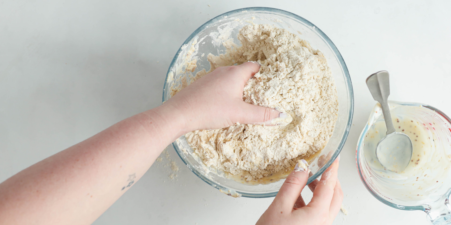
Check whether the width of the spoon bowl near (394,151) is under 81 millimetres. (Y/N) -> Y
Along the viewing direction, how far away is the clear glass bowl rim near (338,57)? (in mm) -> approximately 359 millimetres
What depth would a depth sensor at the camera report for the metal spoon near (393,139)? (in mm) -> approximately 399 millimetres
What's the actual width across the clear glass bowl rim near (338,57)? (in mm) -> approximately 237 millimetres
What distance is the spoon bowl near (394,151) from the camera at? (in mm) -> approximately 402 millimetres
For the metal spoon near (393,139), is its width over 80 millimetres? (Y/N) -> N
